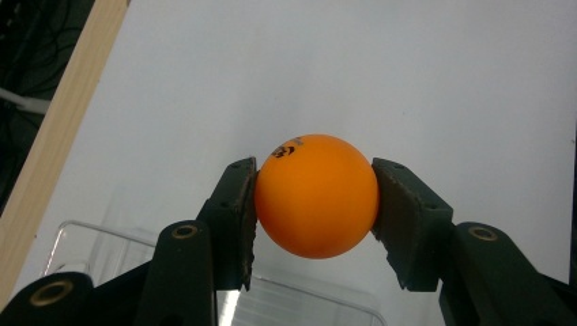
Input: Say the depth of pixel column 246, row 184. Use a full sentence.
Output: The distance from the camera to pixel column 246, row 184 is 80 mm.
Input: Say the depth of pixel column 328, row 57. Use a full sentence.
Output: The distance from the camera to pixel column 328, row 57 is 307 mm.
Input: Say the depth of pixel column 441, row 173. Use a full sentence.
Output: The distance from the camera to pixel column 441, row 173 is 254 mm.
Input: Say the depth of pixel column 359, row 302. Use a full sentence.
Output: The distance from the camera to pixel column 359, row 302 is 244 mm.
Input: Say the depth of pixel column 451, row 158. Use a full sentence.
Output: The distance from the camera to pixel column 451, row 158 is 255 mm.
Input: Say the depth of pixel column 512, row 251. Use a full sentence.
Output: The distance from the camera to pixel column 512, row 251 is 57 mm.
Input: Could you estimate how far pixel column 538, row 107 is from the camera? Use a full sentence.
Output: Pixel column 538, row 107 sits 247 mm from the camera.
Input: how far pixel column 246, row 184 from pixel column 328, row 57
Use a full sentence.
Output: Pixel column 328, row 57 lies at a distance from pixel column 246, row 184 of about 260 mm.
